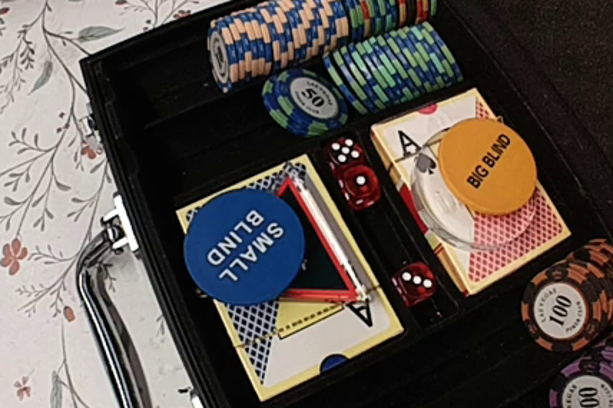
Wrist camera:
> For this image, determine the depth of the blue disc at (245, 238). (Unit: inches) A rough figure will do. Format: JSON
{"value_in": 8}
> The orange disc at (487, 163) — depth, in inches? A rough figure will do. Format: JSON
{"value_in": 8}
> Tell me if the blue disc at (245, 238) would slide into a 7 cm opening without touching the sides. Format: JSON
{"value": true}
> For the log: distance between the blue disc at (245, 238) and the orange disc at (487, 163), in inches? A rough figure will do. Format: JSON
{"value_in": 4}
